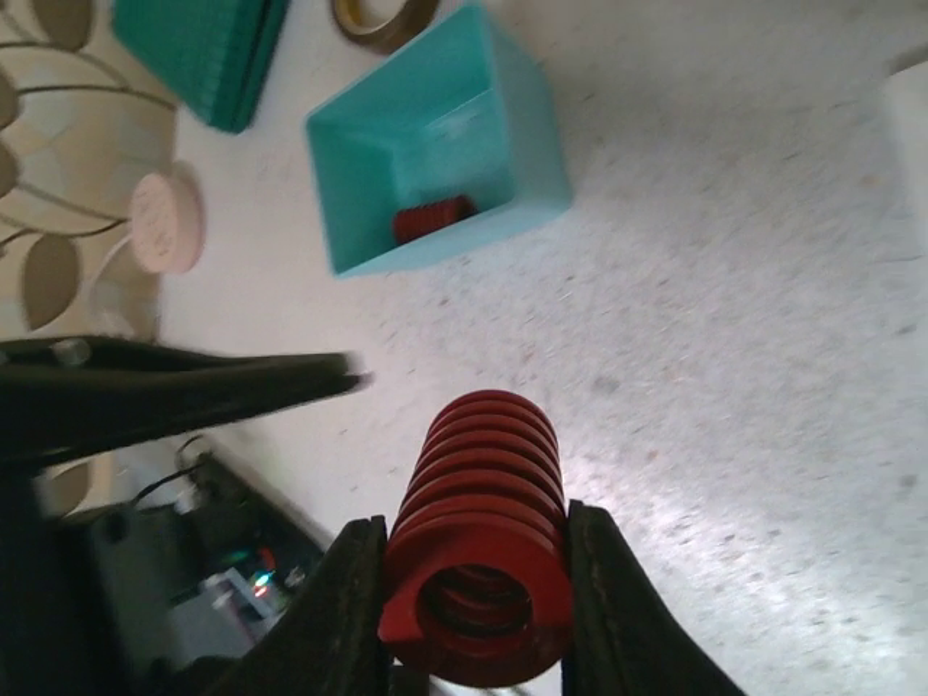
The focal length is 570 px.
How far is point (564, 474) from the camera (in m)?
0.345
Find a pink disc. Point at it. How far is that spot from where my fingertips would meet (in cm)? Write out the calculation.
Where the fingertips would meet: pixel (465, 540), depth ≈ 9.6 cm
Pink disc: pixel (167, 221), depth ≈ 56.1 cm
Forward = object depth − fingertip depth = 56.1 − 9.6 = 46.5 cm
Right of the fingertips ≈ -29.4 cm
Down from the fingertips ≈ -15.8 cm
Distance = √(forward² + right² + down²) = √(46.5² + (-29.4)² + (-15.8)²) = 57.2 cm
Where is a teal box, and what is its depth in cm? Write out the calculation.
Position in the image: (437, 131)
Opposite edges: (314, 181), (551, 97)
Apparent size = √((551 − 314)² + (181 − 97)²) = 251 px
Actual size ≈ 15.2 cm
Depth = focal length × actual size / apparent size = 570 × 15.2 / 251 = 34.5 cm
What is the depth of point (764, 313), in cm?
27.3
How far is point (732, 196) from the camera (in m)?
0.277
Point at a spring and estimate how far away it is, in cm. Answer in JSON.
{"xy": [482, 495], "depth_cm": 8.9}
